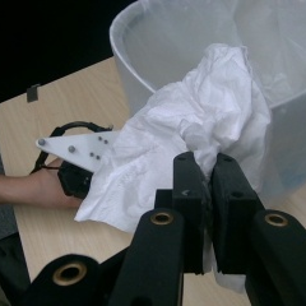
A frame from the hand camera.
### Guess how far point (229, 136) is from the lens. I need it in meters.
0.120

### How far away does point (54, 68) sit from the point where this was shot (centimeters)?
136.9

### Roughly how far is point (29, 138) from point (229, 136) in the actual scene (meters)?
0.477

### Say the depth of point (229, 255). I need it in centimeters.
7.6

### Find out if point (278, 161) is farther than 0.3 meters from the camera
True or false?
False

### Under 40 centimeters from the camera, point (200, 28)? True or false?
True

